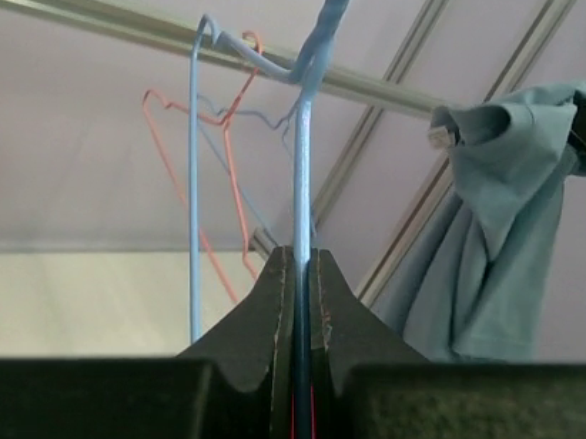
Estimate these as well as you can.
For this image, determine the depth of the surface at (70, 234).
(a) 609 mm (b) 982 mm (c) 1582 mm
(b) 982 mm
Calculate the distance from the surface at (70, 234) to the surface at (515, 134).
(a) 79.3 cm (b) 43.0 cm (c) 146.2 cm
(a) 79.3 cm
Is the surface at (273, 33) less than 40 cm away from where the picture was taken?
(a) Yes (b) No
(b) No
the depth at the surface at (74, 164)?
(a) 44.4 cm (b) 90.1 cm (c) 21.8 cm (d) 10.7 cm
(b) 90.1 cm
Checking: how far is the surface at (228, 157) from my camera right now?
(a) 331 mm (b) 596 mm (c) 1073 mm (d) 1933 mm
(c) 1073 mm
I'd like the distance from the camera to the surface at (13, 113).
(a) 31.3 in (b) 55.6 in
(a) 31.3 in
